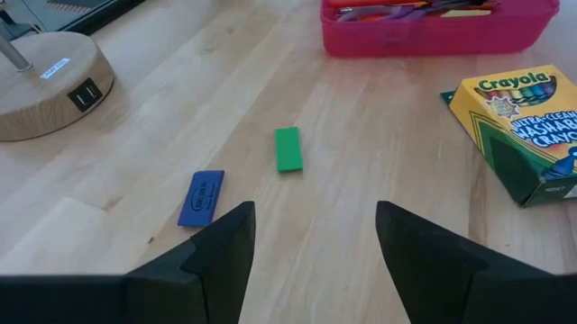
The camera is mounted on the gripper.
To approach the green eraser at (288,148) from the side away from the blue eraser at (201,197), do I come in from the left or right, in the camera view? Right
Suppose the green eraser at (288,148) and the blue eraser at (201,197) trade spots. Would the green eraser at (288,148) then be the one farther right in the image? No
